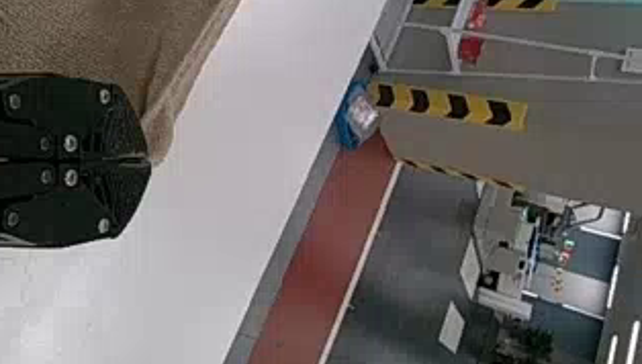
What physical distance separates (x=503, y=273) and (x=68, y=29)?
8.80 meters

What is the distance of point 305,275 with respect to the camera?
232.3 cm

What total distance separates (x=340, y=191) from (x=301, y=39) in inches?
81.61

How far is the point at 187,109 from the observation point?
0.980ft

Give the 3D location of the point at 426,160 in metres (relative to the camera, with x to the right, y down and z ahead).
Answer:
(0.649, -0.136, 2.791)

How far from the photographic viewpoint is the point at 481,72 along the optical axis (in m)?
2.15

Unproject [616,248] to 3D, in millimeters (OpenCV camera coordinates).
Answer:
(7819, 1747, 12240)

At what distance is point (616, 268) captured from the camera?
40.170ft

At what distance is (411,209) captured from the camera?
3.70 metres

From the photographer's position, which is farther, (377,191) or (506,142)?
(377,191)

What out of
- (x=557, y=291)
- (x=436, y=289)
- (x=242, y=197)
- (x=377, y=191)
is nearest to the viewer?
(x=242, y=197)

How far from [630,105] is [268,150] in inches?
77.35

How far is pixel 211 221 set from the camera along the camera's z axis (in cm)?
34.8

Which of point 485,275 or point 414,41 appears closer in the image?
point 414,41

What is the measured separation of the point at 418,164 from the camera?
9.511 feet

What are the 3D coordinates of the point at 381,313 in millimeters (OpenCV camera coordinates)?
(477, 1053, 3649)

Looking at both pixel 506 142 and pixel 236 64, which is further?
pixel 506 142

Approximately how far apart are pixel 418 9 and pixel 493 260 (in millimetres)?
6528

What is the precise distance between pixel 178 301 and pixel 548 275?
562.50 inches

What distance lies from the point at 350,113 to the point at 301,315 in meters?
1.10

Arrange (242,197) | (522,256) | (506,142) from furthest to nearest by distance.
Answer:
(522,256), (506,142), (242,197)

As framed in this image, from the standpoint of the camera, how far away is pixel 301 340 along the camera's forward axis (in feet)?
8.08

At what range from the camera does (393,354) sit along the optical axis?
426.8 cm
